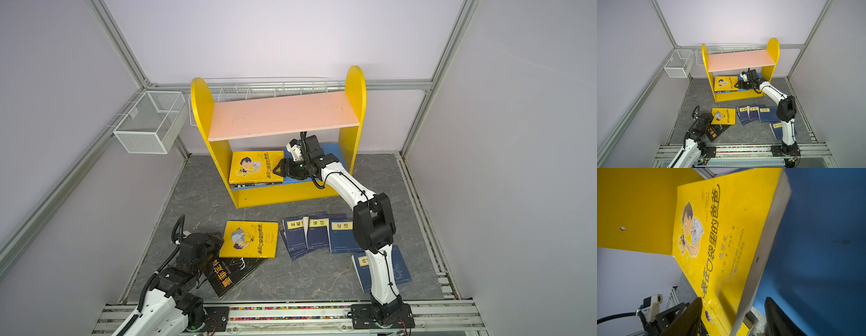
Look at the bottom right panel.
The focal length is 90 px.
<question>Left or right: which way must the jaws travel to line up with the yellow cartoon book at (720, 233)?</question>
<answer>Left</answer>
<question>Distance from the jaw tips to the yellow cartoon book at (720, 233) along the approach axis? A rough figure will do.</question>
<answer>Around 3 cm</answer>
